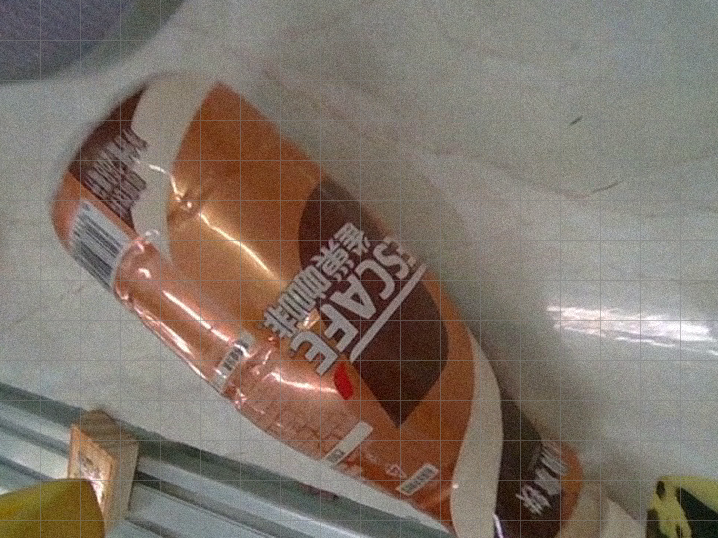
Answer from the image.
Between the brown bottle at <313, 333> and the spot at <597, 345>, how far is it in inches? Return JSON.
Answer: {"answer_in": 2.9}
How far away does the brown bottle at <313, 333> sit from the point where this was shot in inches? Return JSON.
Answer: {"answer_in": 4.7}
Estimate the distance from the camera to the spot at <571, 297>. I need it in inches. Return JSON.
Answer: {"answer_in": 5.6}
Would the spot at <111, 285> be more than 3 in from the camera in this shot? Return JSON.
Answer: {"answer": true}
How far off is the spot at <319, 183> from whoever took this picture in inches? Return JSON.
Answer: {"answer_in": 5.1}
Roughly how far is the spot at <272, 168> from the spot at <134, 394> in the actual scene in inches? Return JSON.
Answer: {"answer_in": 6.5}
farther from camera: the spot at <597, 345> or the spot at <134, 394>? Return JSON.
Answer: {"answer": "spot at <134, 394>"}
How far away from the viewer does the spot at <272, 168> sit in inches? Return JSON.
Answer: {"answer_in": 4.9}
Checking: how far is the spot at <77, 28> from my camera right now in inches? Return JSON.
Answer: {"answer_in": 6.5}
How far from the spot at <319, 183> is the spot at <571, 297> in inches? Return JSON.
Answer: {"answer_in": 2.7}
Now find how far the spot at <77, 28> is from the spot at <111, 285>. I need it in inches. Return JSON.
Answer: {"answer_in": 3.3}
